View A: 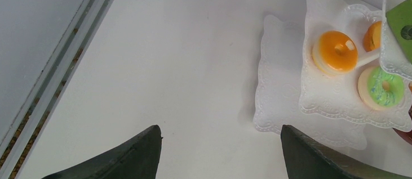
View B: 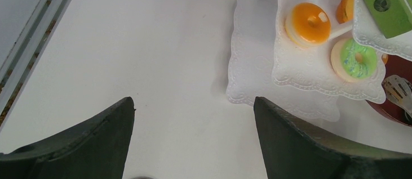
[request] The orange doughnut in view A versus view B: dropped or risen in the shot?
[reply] Dropped
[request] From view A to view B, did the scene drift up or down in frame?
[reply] Up
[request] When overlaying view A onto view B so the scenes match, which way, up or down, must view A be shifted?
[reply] Up
